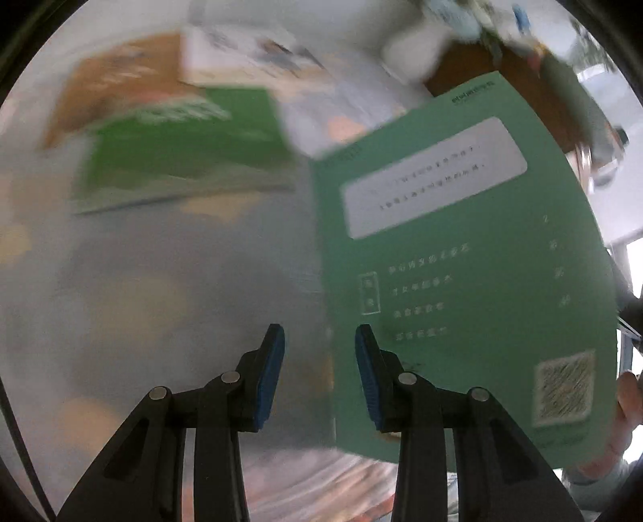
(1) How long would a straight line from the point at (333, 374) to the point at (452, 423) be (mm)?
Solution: 103 millimetres
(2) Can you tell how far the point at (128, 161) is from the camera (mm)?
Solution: 126 millimetres
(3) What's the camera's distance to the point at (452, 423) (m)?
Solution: 0.058 metres
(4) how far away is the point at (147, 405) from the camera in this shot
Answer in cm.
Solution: 5.8 centimetres
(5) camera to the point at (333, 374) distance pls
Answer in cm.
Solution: 15.3 centimetres
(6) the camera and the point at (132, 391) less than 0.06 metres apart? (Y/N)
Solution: N
